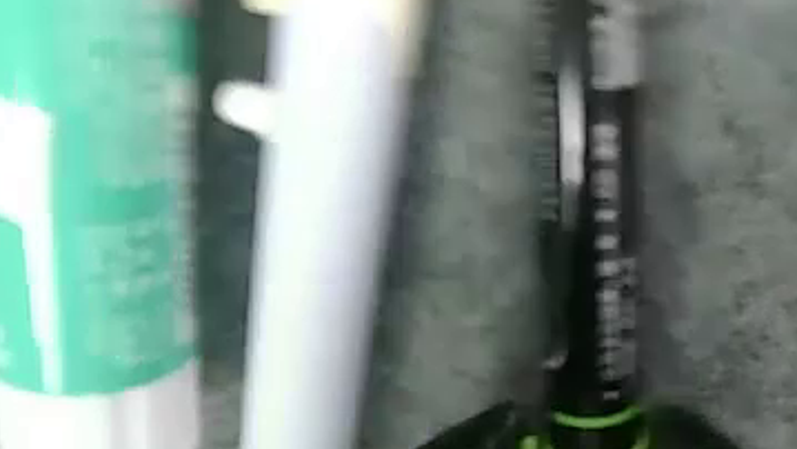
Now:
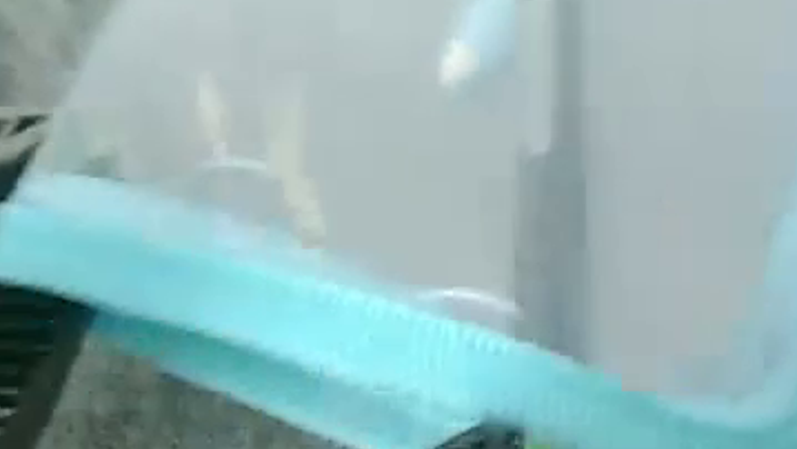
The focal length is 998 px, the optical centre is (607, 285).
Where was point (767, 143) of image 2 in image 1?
out of view
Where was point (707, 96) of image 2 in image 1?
out of view
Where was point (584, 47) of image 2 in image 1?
out of view
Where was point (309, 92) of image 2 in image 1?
out of view
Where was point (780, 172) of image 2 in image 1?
out of view
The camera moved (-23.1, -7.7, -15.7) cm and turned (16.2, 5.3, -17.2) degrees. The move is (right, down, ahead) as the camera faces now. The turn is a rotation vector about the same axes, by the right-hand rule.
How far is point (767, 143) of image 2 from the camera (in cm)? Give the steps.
In image 1: out of view, so can't triangulate
Depth ≈ 22.8 cm
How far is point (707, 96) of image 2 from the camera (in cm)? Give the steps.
In image 1: out of view, so can't triangulate
Depth ≈ 22.7 cm
